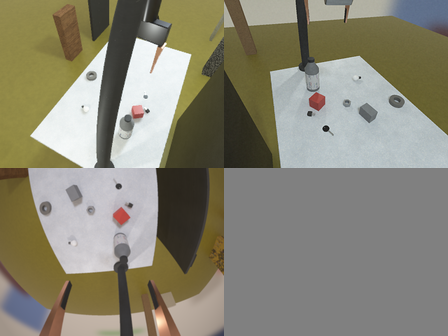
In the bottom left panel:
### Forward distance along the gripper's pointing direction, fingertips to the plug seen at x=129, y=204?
Around 0.330 m.

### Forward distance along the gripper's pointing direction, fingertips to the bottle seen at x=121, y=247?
Around 0.224 m.

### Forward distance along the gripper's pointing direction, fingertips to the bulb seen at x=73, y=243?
Around 0.324 m.

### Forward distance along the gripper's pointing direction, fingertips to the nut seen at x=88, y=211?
Around 0.334 m.

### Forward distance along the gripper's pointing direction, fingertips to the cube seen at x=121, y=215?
Around 0.296 m.

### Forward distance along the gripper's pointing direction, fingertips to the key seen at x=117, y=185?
Around 0.338 m.

